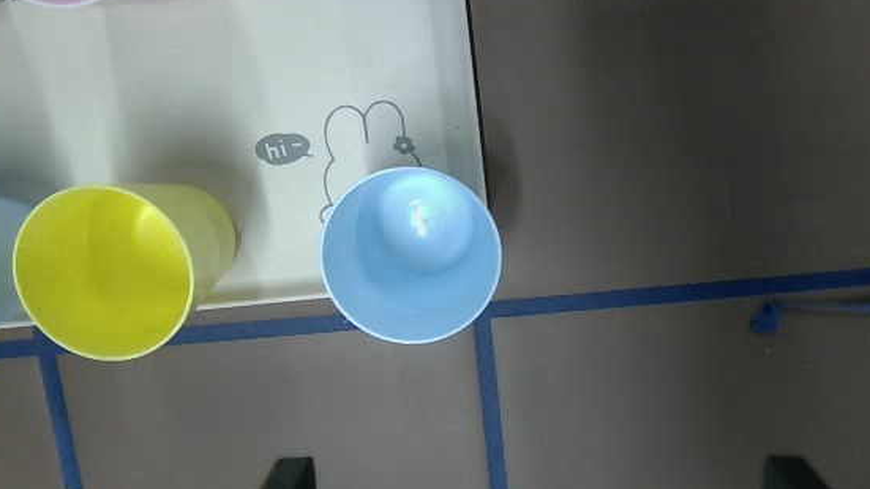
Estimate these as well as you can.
Query: Compared with the yellow cup located at <103, 272>, which side edge of the frame is the blue cup located at <409, 256> closer to, right or left?
Result: Right.
Query: If the arms must not cross, with one working from the image's left and the other from its right, which object goes to the right arm, the yellow cup located at <103, 272> or the blue cup located at <409, 256>?
Result: The blue cup.
